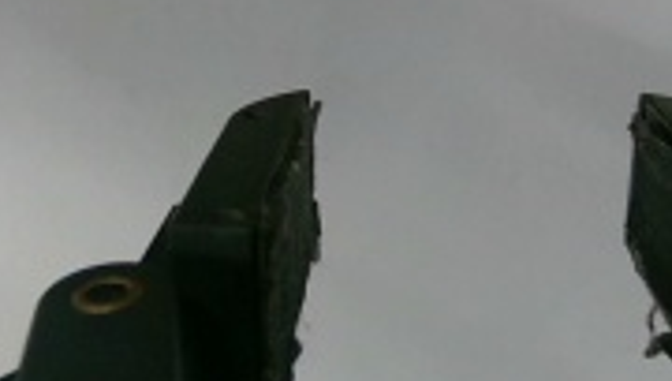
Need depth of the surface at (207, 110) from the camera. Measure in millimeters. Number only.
238

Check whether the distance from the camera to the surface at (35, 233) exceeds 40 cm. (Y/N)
N

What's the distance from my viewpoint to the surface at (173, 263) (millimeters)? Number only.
75

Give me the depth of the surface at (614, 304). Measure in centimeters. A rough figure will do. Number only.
22

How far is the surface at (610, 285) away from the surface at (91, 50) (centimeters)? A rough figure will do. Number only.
16

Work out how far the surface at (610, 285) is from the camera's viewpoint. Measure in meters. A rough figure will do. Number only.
0.22

